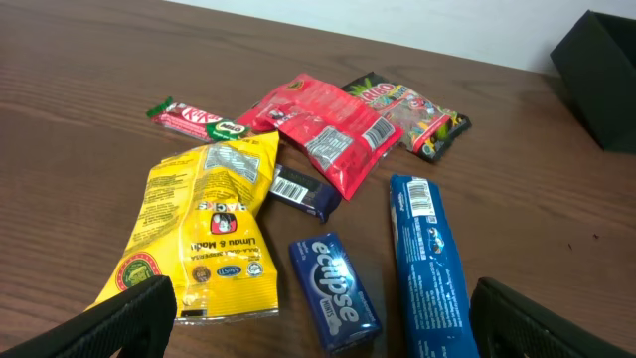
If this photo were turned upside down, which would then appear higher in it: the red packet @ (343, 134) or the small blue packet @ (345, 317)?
The small blue packet.
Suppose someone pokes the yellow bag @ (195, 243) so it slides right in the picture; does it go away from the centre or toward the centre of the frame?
Toward the centre.
